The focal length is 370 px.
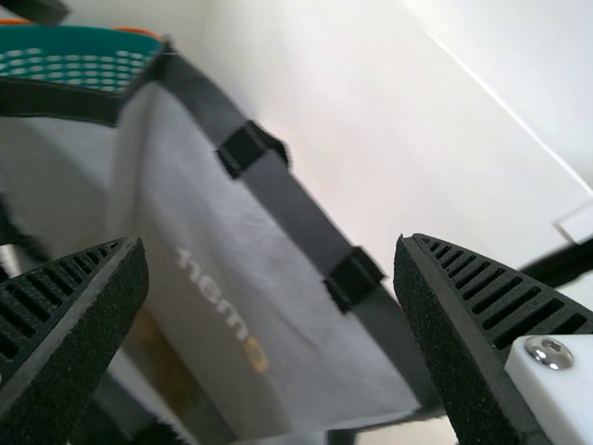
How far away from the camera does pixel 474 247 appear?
0.535 m

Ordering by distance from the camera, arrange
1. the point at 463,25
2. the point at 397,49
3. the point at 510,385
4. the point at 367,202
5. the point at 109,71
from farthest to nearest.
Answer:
the point at 109,71
the point at 367,202
the point at 397,49
the point at 463,25
the point at 510,385

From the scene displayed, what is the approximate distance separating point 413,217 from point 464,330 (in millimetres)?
551

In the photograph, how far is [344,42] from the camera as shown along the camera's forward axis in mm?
593

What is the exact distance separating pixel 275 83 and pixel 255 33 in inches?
4.58

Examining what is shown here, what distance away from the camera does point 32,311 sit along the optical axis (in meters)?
0.078

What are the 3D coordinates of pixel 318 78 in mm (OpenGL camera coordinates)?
(39, 263, -666)

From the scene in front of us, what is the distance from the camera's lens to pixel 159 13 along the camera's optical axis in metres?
0.822

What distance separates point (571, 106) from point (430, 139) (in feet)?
0.574

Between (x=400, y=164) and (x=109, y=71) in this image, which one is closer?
(x=400, y=164)

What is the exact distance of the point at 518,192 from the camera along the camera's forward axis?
467 millimetres

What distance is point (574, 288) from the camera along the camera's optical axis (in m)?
0.451

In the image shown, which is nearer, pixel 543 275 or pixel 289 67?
pixel 543 275

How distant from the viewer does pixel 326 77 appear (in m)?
0.649

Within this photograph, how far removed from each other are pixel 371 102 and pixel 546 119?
10.06 inches

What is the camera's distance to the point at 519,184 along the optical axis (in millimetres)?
464

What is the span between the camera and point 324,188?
738 millimetres

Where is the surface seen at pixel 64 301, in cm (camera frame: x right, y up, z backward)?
(-5.1, -1.8, -8.0)

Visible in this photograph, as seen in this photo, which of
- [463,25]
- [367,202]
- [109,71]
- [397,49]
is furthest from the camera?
[109,71]

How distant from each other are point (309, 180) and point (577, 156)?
464 millimetres

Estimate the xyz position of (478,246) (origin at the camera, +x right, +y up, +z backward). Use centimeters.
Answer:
(26.5, -3.5, -52.9)

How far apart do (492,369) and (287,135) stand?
744 millimetres

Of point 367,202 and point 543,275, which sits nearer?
point 543,275
